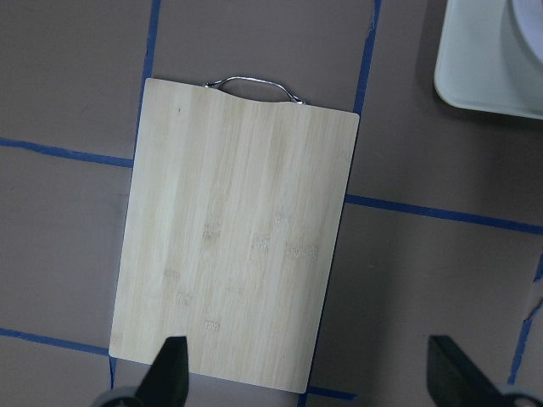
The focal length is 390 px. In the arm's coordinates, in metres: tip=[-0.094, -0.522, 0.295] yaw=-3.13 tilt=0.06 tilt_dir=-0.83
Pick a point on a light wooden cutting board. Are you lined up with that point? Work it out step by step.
Light wooden cutting board: pixel (240, 178)
Where the gripper would land: (297, 237)
Error right in the image ~ -0.064 m
Error up in the image ~ 0.070 m
Image right, in the arm's axes = (cos(yaw), sin(yaw)) = (cos(-3.13), sin(-3.13)) = (-1.000, -0.012)
Image up, in the arm's axes = (-sin(yaw), cos(yaw)) = (0.012, -1.000)
Move = error right * image right + error up * image up = -0.064 * (-1.000, -0.012) + 0.070 * (0.012, -1.000) = (0.065, -0.069) m
New position = tip + move = (-0.094, -0.522) + (0.065, -0.069) = (-0.029, -0.591) m
Length of the move = sqrt(0.065**2 + (-0.069)**2) = 0.095 m
Lined up (within 0.02 m)? 0.095 >= 0.02, so no
